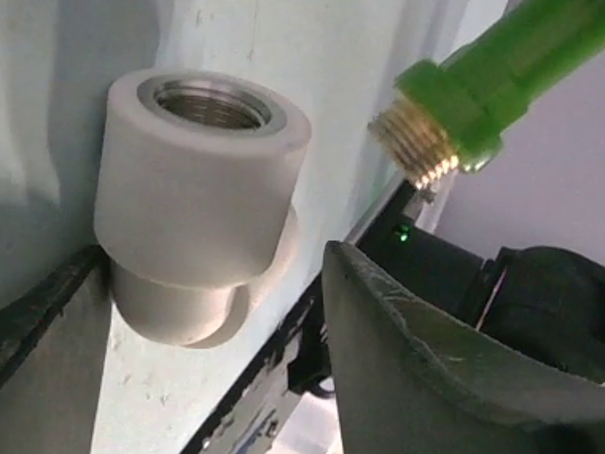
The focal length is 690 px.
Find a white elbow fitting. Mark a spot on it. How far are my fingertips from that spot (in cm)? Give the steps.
Where the fingertips would meet: at (207, 253), depth ≈ 14.9 cm
White elbow fitting: at (206, 134), depth ≈ 11.5 cm
Ahead = object depth - fingertip depth = 11.5 - 14.9 = -3.4 cm
Right of the fingertips ≈ 0.0 cm
Down from the fingertips ≈ -2.4 cm
Straight-line distance = sqrt(ahead^2 + right^2 + down^2) = sqrt((-3.4)^2 + 0.0^2 + (-2.4)^2) = 4.2 cm
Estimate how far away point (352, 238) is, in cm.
39.4
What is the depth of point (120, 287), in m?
0.143
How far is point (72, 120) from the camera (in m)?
0.123
